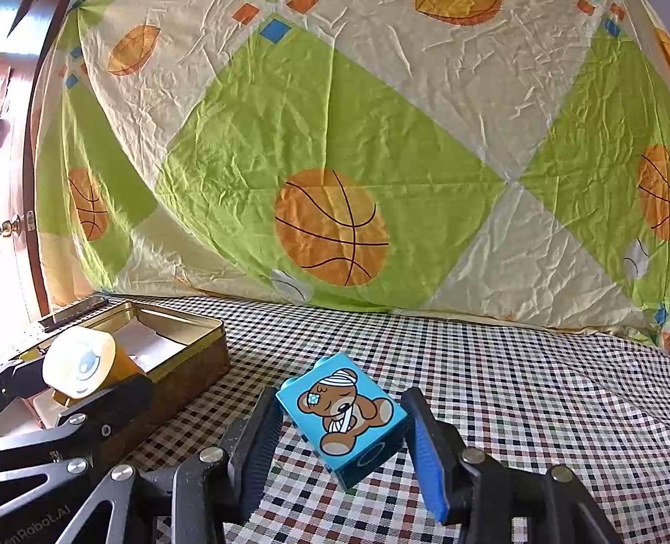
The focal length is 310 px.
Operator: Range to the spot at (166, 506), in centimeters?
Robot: 5.4 cm
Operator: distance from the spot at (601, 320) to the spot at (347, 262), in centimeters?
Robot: 40.9 cm
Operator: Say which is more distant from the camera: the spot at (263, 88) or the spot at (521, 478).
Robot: the spot at (263, 88)
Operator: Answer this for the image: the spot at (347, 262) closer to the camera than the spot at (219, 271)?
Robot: yes
